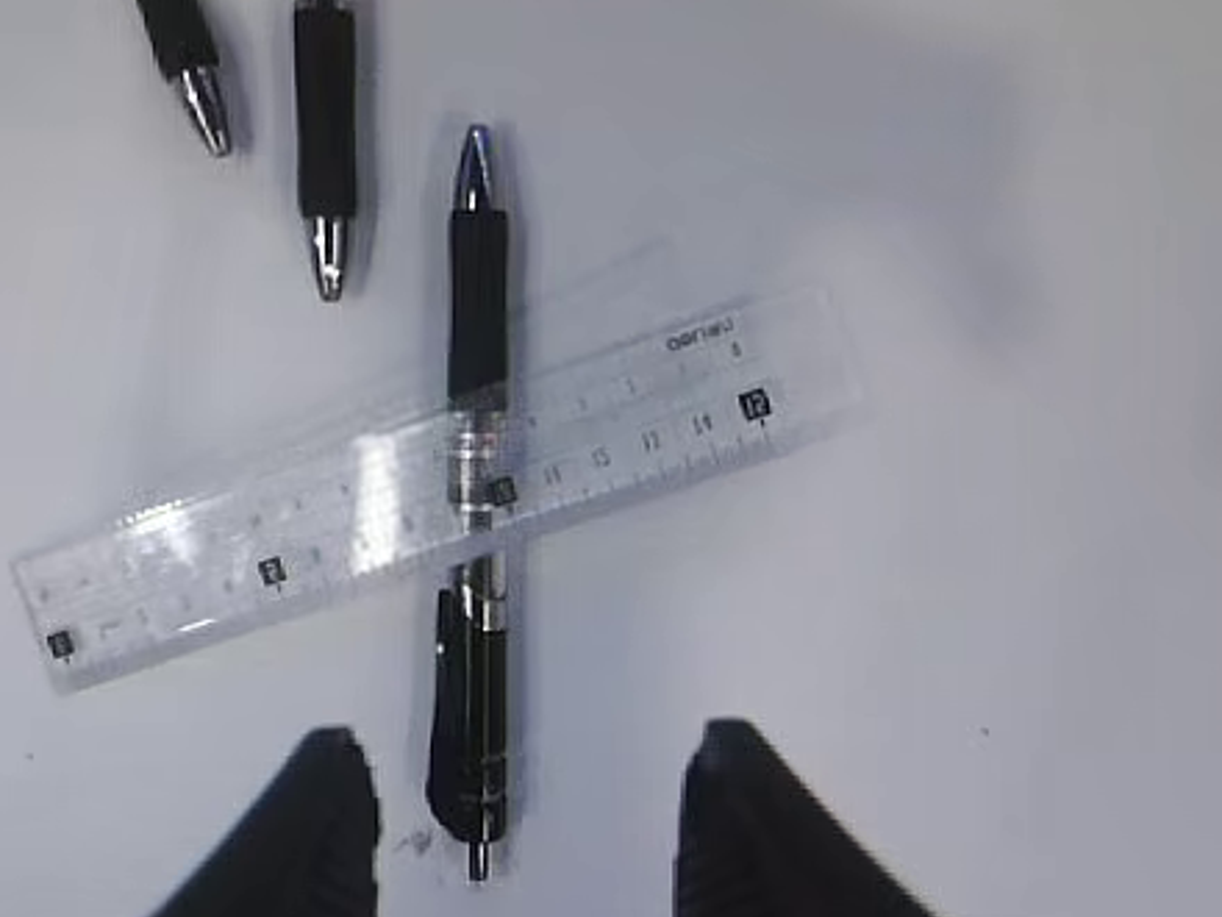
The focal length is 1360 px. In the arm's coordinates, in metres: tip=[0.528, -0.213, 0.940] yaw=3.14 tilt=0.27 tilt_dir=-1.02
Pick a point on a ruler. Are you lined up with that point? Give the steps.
Ruler: at (748, 379)
Where the gripper would land: (605, 467)
Offset right in the image ≈ 0.025 m
Offset up in the image ≈ 0.018 m
Image right, in the arm's axes = (cos(yaw), sin(yaw)) = (cos(3.14), sin(3.14)) = (-1.000, 0.002)
Image up, in the arm's axes = (-sin(yaw), cos(yaw)) = (-0.002, -1.000)
Move = offset right × image right + offset up × image up = 0.025 × (-1.000, 0.002) + 0.018 × (-0.002, -1.000) = (-0.025, -0.018) m
Goal = tip + move = (0.528, -0.213) + (-0.025, -0.018) = (0.503, -0.231) m
Length of the move = √((-0.025)² + (-0.018)²) = 0.031 m
Lined up (within 0.02 m)? 0.031 ≥ 0.02, so no
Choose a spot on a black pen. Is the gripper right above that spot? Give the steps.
Black pen: at (470, 740)
Where the gripper would land: (605, 467)
Offset right in the image ≈ -0.026 m
Offset up in the image ≈ -0.055 m
Image right, in the arm's axes = (cos(yaw), sin(yaw)) = (cos(3.14), sin(3.14)) = (-1.000, 0.002)
Image up, in the arm's axes = (-sin(yaw), cos(yaw)) = (-0.002, -1.000)
Move = offset right × image right + offset up × image up = -0.026 × (-1.000, 0.002) + (-0.055) × (-0.002, -1.000) = (0.026, 0.055) m
Goal = tip + move = (0.528, -0.213) + (0.026, 0.055) = (0.554, -0.158) m
Length of the move = √(0.026² + 0.055²) = 0.061 m
Lined up (within 0.02 m)? 0.061 ≥ 0.02, so no
